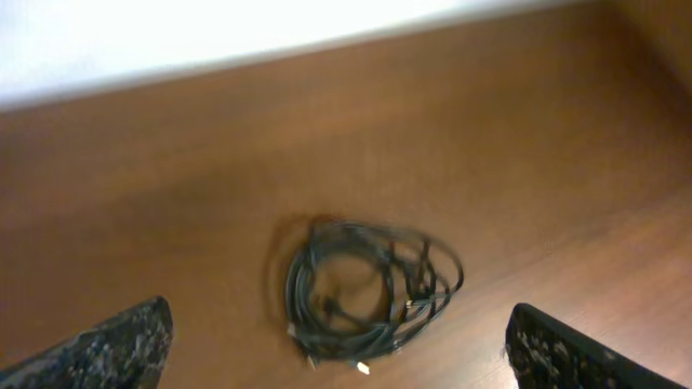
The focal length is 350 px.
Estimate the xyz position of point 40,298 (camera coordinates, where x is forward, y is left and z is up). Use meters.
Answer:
(0.330, 0.291, -0.099)

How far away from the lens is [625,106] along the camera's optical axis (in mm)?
601

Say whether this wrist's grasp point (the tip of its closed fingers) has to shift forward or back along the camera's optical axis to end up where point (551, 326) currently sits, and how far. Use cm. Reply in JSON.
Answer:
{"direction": "back", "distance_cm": 1.8}

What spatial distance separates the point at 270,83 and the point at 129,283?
291 millimetres

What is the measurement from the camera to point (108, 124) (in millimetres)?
404

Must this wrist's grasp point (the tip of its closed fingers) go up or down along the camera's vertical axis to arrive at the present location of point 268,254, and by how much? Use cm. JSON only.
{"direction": "down", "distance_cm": 3.2}

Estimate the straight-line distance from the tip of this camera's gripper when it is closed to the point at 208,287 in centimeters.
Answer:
31.0

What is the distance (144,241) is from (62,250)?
0.075 m

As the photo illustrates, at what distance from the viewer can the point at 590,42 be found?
2.125 ft

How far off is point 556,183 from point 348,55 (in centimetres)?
35.5

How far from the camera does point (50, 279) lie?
0.338m

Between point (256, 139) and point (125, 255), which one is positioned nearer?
point (125, 255)

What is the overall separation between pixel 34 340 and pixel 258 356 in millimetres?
202

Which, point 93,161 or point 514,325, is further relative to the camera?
point 93,161

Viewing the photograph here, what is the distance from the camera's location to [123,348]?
75 millimetres

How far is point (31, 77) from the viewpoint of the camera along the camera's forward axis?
38.0 centimetres

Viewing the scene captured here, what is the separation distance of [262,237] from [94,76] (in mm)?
278

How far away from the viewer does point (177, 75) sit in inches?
17.59

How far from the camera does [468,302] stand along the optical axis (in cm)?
41.4

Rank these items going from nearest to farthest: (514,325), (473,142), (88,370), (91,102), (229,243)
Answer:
(88,370), (514,325), (229,243), (91,102), (473,142)

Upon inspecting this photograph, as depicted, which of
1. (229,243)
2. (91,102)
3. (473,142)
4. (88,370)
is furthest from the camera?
(473,142)

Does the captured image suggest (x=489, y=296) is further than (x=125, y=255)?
Yes

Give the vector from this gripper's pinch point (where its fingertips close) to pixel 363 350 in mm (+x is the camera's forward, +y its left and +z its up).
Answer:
(274, -19, -130)

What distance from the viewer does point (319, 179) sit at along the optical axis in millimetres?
434

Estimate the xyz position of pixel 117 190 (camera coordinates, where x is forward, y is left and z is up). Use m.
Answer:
(0.380, 0.251, 0.005)

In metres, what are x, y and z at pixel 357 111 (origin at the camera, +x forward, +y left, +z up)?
(0.482, -0.014, 0.114)

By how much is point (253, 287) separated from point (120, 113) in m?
0.261
